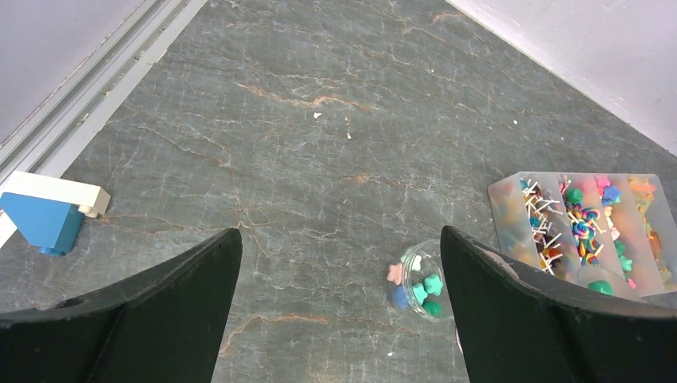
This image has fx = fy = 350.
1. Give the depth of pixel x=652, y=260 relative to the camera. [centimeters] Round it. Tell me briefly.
Estimated at 48 cm.
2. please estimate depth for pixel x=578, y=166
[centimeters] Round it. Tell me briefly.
56 cm.
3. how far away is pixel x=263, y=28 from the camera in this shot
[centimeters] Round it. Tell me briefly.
Approximately 44 cm.
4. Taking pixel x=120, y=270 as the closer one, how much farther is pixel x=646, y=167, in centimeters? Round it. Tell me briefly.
Roughly 31 cm.
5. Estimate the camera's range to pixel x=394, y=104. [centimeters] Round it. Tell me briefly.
Depth: 47 cm.
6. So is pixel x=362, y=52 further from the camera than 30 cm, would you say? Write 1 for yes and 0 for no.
1
